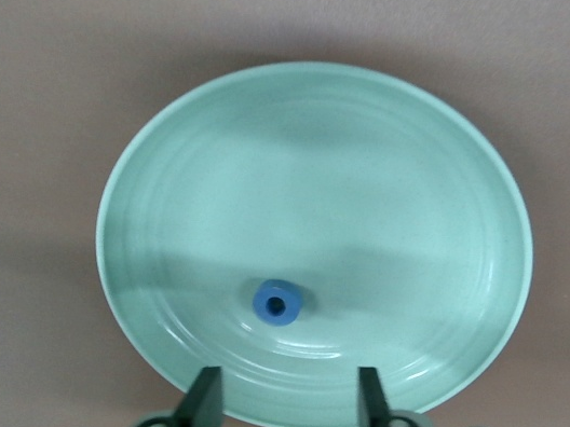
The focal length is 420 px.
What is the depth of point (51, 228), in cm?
21.5
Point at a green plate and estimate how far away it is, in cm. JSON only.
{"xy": [329, 179], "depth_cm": 19.1}
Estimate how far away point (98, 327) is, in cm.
24.3
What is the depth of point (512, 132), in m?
0.183
